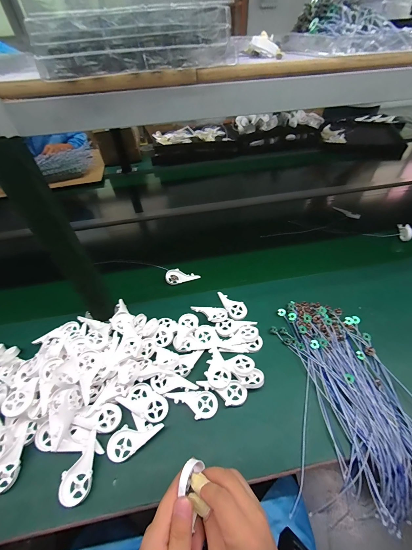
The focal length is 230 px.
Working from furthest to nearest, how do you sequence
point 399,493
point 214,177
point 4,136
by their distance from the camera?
point 214,177
point 399,493
point 4,136

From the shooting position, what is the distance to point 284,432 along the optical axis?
0.407m

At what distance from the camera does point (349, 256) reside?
708mm

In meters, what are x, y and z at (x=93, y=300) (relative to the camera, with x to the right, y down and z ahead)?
(-0.282, 0.063, 0.584)

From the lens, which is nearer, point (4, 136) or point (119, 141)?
point (4, 136)

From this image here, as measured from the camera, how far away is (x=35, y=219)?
130.0 cm

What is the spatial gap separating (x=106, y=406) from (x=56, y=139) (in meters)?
1.644

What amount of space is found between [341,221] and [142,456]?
0.915m

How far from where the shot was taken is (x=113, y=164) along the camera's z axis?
3.917ft

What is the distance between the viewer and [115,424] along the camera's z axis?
411mm

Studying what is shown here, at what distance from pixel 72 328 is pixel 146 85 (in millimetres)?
519

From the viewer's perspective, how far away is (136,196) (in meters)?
1.348

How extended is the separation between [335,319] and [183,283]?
0.390 meters

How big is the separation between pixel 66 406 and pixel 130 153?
1177 millimetres

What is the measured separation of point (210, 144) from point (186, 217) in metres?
0.447

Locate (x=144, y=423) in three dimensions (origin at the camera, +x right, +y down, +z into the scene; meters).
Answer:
(-0.109, 0.264, 0.414)

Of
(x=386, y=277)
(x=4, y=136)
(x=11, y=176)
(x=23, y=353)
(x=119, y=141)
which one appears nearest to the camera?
(x=4, y=136)

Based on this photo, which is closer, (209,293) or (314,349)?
(314,349)

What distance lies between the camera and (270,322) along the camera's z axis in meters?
0.550

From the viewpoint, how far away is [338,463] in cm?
38.1

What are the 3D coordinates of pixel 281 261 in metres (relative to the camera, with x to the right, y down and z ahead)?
(0.223, -0.039, 0.693)

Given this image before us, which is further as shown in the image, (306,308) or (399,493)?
(306,308)

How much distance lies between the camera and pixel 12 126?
0.993ft
